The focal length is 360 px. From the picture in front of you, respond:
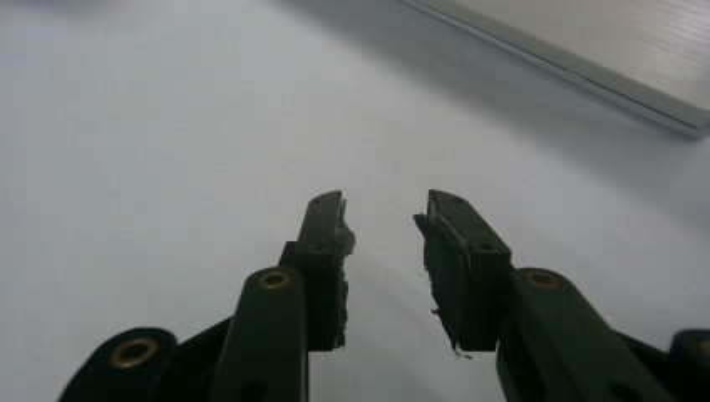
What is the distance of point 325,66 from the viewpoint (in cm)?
20.8

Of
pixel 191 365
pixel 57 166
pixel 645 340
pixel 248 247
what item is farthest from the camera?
pixel 57 166

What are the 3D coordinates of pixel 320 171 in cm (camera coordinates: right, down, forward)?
(-1.6, -1.5, 17.8)

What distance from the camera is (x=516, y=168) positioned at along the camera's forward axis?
0.17m

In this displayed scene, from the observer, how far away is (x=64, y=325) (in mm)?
160

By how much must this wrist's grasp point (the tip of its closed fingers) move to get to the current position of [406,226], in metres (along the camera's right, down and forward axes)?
(0.014, 0.003, 0.047)

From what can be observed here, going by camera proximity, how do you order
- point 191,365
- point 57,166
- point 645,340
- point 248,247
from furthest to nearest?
point 57,166
point 248,247
point 645,340
point 191,365

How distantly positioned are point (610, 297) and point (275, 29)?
22.4 cm

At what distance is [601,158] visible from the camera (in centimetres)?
16.1

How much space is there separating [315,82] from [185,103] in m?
0.08

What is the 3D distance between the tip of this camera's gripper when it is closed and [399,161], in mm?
69

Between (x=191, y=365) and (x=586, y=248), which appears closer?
(x=191, y=365)

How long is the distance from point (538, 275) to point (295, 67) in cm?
18.0

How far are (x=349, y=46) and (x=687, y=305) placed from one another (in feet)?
0.65

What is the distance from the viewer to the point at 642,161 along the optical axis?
158mm

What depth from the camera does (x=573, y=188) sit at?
6.18 inches

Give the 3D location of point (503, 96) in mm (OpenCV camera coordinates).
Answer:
(76, -53, 183)

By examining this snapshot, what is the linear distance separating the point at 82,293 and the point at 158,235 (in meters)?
0.04

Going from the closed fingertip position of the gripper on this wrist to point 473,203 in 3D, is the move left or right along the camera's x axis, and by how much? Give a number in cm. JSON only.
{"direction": "right", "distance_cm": 4.4}

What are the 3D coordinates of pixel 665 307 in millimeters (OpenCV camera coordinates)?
(115, 39, 133)

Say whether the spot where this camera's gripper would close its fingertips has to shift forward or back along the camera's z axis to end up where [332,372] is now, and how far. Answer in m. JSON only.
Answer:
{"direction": "forward", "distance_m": 0.026}

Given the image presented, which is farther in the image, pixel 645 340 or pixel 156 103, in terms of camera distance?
pixel 156 103

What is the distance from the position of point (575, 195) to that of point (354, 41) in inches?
5.67

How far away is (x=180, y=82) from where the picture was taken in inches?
8.49

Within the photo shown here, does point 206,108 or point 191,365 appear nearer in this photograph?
point 191,365

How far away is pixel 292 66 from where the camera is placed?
21.1cm

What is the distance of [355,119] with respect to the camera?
0.19m
